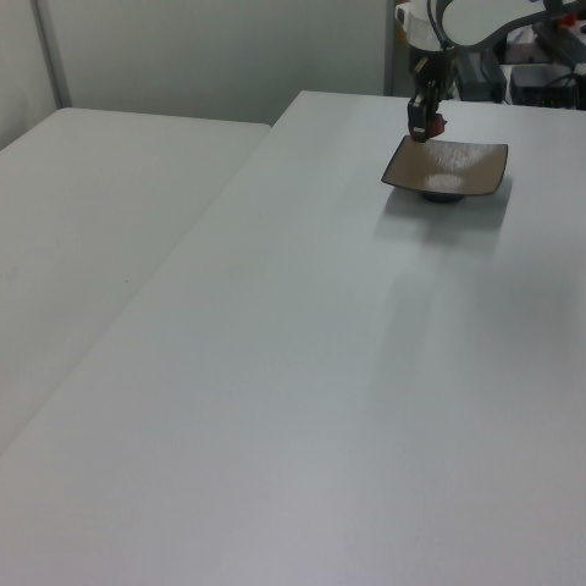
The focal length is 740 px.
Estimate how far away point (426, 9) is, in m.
1.113
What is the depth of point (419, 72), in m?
1.196
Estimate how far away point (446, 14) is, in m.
1.007
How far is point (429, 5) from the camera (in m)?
1.107
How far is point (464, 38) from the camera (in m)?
1.010
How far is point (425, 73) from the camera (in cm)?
119.1
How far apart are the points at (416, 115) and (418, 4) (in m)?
0.179
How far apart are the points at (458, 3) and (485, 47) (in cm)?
7.2
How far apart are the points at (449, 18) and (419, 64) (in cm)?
18.0
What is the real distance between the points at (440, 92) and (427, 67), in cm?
8.4
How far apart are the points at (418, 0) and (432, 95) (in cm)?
16.8
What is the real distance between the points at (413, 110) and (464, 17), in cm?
23.6
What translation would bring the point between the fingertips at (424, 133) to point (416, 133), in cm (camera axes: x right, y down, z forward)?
-2.0, 0.7, -3.1
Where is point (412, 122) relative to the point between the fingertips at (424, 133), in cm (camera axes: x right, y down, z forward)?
-3.5, -0.4, -6.5
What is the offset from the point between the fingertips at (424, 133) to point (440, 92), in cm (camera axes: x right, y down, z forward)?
1.3, -5.7, -6.1
